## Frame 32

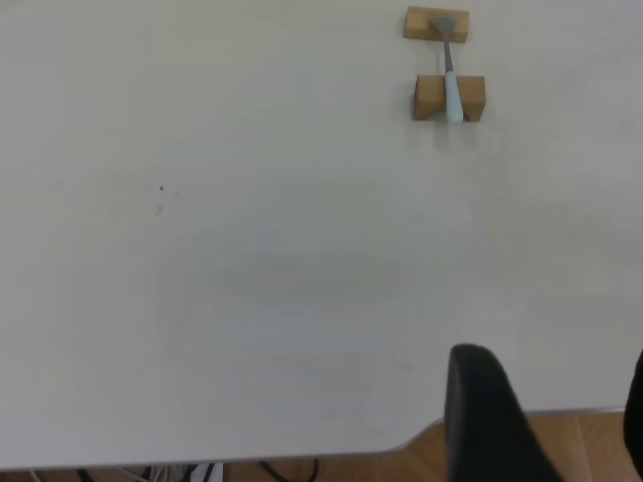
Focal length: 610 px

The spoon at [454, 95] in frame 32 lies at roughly 54.3 cm from the camera.
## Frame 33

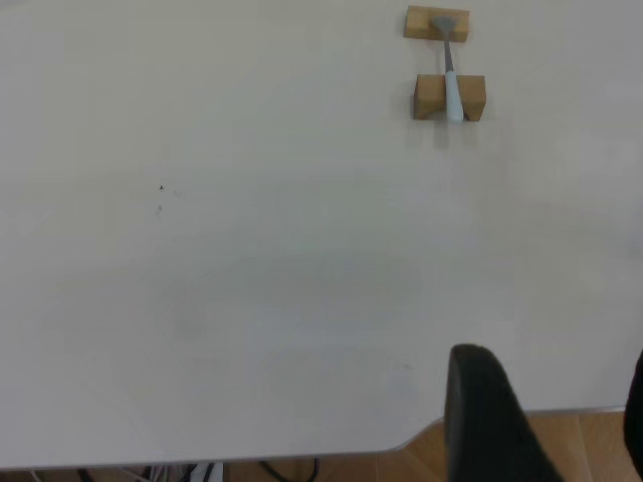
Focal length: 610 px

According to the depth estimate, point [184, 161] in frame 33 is 56.2 cm from the camera.
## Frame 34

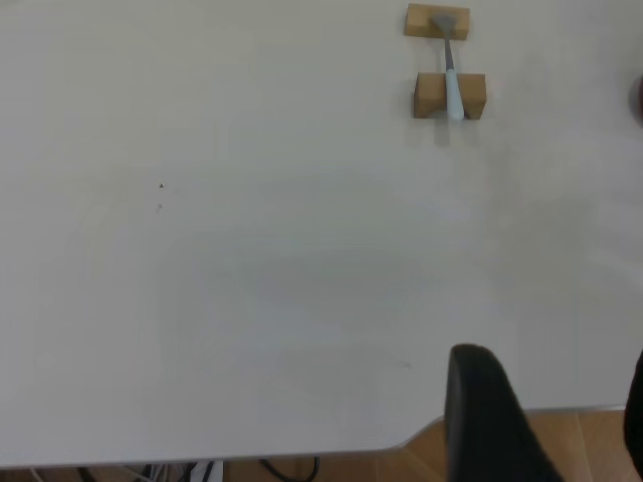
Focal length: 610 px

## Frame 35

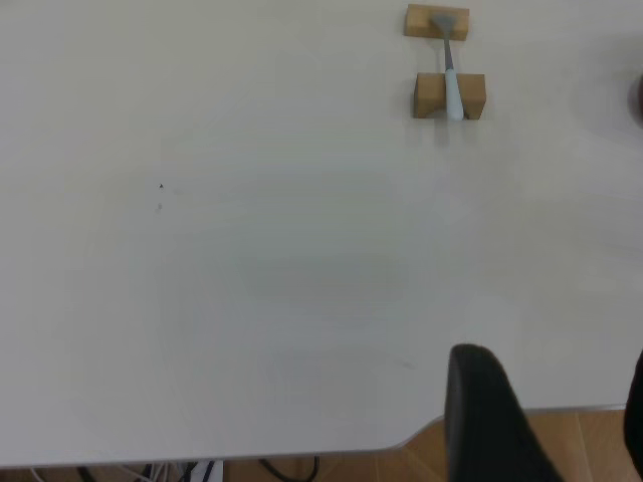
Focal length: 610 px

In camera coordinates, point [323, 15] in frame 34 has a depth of 63.2 cm.
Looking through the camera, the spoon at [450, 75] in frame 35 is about 55.1 cm away.
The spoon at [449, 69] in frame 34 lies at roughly 55.5 cm from the camera.
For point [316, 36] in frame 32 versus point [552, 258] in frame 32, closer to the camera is point [552, 258] in frame 32.
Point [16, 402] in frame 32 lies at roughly 47.3 cm from the camera.
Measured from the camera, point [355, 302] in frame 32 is 50.1 cm away.
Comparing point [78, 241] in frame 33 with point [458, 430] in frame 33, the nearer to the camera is point [458, 430] in frame 33.
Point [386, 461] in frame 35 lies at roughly 124.7 cm from the camera.
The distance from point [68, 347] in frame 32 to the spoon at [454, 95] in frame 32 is 38.5 cm.
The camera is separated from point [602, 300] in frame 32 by 49.8 cm.
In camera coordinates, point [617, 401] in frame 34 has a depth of 46.3 cm.
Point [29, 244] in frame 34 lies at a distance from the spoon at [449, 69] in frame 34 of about 39.6 cm.
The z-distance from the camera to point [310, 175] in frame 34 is 55.2 cm.
